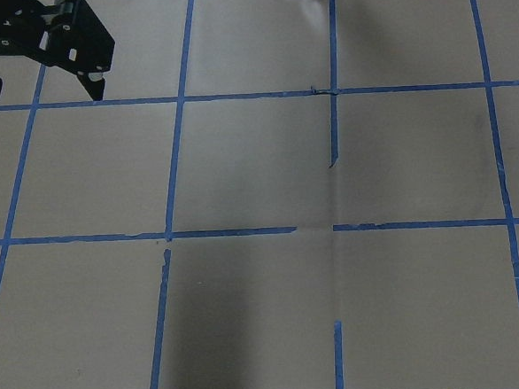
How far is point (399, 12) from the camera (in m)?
1.040
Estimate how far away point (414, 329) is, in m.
0.817
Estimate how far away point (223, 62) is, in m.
1.023
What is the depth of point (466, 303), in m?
0.828
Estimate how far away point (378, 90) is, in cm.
98.1
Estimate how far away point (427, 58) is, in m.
0.997
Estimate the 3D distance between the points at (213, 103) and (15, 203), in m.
0.336
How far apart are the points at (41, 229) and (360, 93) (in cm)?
52.4
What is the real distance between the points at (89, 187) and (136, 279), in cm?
17.7
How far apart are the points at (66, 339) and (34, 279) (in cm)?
10.8
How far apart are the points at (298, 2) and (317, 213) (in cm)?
40.4
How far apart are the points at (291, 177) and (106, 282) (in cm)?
30.4
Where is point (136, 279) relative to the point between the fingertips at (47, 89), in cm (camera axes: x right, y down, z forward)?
-2.2, 18.7, 33.2
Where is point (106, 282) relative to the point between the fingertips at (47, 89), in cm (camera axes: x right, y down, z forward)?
-6.5, 19.1, 33.2
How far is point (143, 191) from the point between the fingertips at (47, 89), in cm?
39.7
